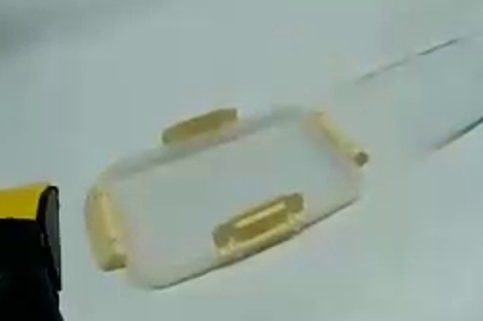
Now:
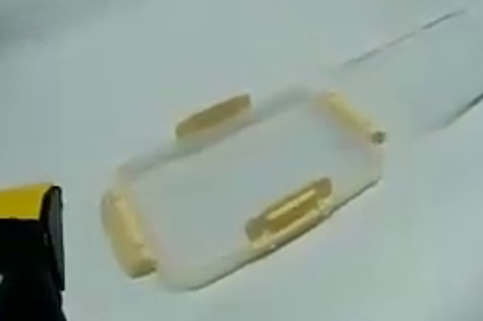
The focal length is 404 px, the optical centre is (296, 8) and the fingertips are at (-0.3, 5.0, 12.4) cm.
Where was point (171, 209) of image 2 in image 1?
[153, 211]
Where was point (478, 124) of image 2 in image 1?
[470, 150]
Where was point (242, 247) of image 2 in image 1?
[212, 252]
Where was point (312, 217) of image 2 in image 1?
[283, 230]
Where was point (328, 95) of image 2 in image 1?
[316, 115]
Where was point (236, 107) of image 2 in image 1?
[221, 119]
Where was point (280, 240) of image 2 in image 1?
[248, 249]
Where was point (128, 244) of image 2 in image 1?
[104, 238]
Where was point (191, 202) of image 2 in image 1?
[170, 205]
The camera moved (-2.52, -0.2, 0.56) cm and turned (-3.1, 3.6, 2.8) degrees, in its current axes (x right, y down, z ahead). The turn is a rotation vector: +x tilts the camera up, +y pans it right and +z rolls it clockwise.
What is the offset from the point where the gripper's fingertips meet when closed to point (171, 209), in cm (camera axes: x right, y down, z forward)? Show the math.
Match in image 1: (153, 211)
Lens distortion: too large to triangulate
Estimated depth ≈ 23.2 cm
Right of the camera ≈ -8.2 cm
Down from the camera ≈ 13.2 cm
Offset = (right, down, depth) - fingertips = (-8.2, 13.2, 23.2) - (-0.3, 5.0, 12.4) = (-7.9, 8.2, 10.8) cm
Between the fingers? no
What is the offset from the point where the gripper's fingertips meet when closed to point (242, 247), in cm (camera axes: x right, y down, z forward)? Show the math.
Match in image 1: (212, 252)
Lens distortion: too large to triangulate
Estimated depth ≈ 21.0 cm
Right of the camera ≈ -3.2 cm
Down from the camera ≈ 14.4 cm
Offset = (right, down, depth) - fingertips = (-3.2, 14.4, 21.0) - (-0.3, 5.0, 12.4) = (-2.9, 9.4, 8.6) cm
Between the fingers? no
